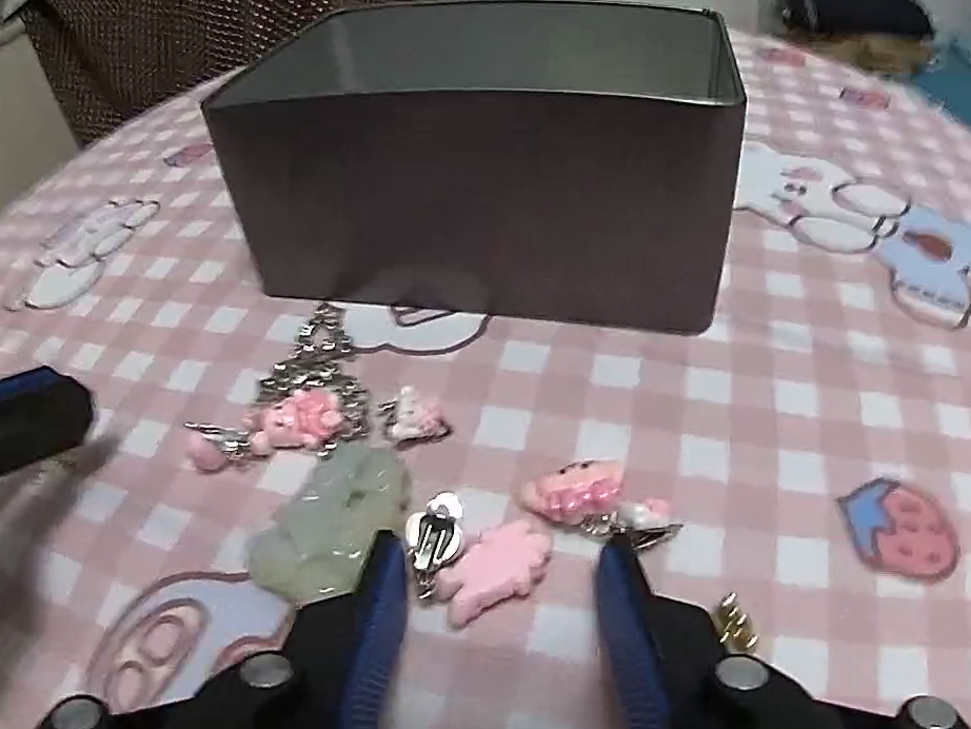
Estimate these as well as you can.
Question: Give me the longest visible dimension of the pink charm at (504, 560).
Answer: 2.5 centimeters

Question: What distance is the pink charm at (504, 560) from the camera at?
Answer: 12.6 centimeters

